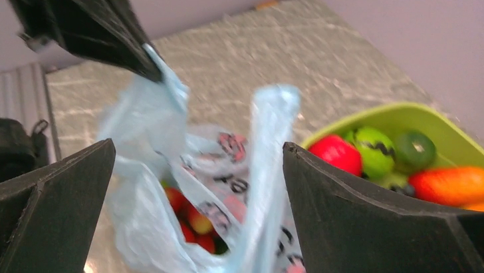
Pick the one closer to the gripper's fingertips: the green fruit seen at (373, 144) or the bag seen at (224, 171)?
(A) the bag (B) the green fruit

(A)

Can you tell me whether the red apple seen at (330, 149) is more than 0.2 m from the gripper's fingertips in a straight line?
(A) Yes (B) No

(A)

